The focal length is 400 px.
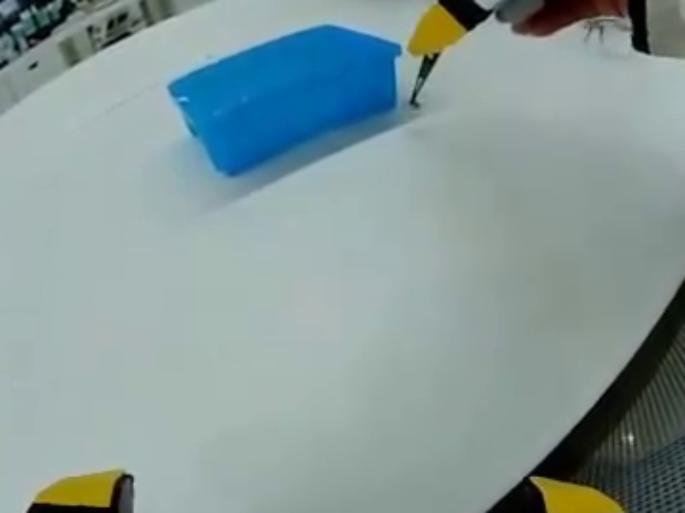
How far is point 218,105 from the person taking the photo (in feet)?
1.11

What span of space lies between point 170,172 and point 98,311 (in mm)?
134

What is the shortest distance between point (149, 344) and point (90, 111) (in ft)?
1.48

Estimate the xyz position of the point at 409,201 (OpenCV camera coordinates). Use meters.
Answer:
(0.040, -0.033, 0.238)

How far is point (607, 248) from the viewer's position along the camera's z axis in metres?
0.20

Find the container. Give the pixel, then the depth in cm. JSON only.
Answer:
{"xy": [281, 94], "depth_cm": 25.7}

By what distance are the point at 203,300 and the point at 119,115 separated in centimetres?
35.3

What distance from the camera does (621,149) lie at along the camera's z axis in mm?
256

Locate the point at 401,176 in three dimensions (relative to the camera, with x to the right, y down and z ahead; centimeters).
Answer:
(3.8, -5.2, 25.5)

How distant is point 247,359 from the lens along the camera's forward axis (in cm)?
18.1

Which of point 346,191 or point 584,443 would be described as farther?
point 346,191

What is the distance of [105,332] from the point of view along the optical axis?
203 mm

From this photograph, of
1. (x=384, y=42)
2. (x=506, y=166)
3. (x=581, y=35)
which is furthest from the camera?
(x=581, y=35)

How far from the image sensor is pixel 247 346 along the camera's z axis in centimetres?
18.6

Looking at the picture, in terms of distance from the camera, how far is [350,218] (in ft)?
0.77

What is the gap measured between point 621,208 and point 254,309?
233mm

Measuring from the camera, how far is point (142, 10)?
2032mm

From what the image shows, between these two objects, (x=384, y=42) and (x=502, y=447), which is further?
(x=384, y=42)
